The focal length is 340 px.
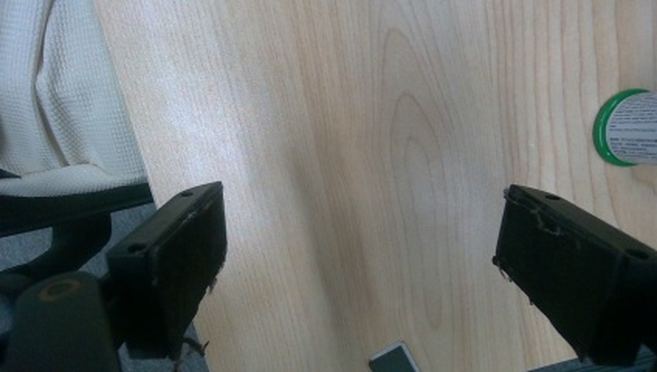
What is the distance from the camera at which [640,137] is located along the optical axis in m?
0.15

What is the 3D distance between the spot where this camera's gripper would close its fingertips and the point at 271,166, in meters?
0.06

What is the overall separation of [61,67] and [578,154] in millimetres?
283

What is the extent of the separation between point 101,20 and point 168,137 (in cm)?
5.5

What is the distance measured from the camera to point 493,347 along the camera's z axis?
0.621ft

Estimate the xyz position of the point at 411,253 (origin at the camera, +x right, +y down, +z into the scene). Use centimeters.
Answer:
(4.3, 3.5, 17.4)

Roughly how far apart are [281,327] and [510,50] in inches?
7.06

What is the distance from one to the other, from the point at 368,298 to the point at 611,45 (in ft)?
0.58

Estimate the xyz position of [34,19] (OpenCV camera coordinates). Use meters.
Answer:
(-0.156, -0.088, 0.178)

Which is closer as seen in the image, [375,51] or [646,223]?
[375,51]

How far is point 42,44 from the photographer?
0.18m

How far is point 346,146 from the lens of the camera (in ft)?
0.53

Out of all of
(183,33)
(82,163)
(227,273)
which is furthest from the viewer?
(82,163)

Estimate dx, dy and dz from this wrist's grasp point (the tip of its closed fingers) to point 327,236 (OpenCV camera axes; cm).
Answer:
(-0.9, 1.9, 5.6)

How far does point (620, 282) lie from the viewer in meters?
0.06

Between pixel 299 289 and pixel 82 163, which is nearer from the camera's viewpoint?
pixel 299 289

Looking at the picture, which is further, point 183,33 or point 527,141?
point 527,141

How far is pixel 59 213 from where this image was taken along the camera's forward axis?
29.5cm

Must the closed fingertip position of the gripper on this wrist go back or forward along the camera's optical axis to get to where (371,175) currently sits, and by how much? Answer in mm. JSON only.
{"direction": "forward", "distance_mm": 53}

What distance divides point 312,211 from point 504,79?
114 mm

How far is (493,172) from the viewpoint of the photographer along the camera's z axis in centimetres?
17.1

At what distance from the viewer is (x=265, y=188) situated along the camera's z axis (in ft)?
0.53

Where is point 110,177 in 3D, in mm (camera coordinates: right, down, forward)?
(-134, -5, 207)

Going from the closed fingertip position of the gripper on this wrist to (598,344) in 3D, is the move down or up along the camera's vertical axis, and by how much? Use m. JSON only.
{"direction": "down", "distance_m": 0.025}

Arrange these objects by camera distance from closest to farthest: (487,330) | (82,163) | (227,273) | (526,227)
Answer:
1. (526,227)
2. (227,273)
3. (487,330)
4. (82,163)

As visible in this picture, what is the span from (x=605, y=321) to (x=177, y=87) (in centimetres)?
16.3

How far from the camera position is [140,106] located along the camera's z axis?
0.490 ft
